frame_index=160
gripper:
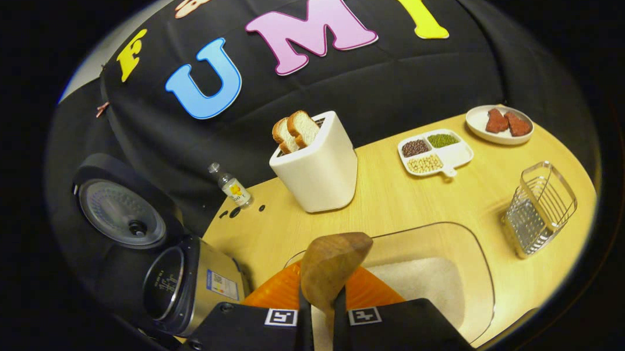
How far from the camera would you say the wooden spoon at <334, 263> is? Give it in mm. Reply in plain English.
That's 85 mm.
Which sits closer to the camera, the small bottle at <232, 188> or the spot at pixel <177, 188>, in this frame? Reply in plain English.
The small bottle at <232, 188> sits closer.
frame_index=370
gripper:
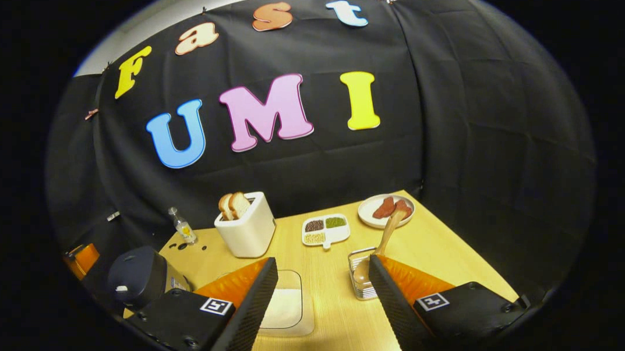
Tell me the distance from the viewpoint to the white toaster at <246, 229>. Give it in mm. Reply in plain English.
About 500 mm from the camera.
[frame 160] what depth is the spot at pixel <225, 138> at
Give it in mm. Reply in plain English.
Somewhere near 620 mm.
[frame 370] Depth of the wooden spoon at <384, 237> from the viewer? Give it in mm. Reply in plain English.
337 mm from the camera.
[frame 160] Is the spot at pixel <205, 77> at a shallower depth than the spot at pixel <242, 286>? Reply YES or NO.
NO
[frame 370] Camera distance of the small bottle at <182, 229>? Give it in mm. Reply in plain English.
About 599 mm.
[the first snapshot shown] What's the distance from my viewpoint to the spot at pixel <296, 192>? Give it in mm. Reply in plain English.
It's about 379 mm away.
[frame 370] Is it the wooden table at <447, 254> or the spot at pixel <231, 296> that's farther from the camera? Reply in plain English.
I'd go with the wooden table at <447, 254>.
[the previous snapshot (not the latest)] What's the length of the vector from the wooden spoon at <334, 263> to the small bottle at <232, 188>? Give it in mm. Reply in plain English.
Looks like 529 mm.
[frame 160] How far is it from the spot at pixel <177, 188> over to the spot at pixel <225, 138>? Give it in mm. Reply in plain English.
I get 414 mm.
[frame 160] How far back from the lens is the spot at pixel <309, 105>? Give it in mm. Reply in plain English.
Approximately 570 mm.
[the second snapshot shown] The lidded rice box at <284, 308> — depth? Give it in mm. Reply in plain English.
Depth: 321 mm.
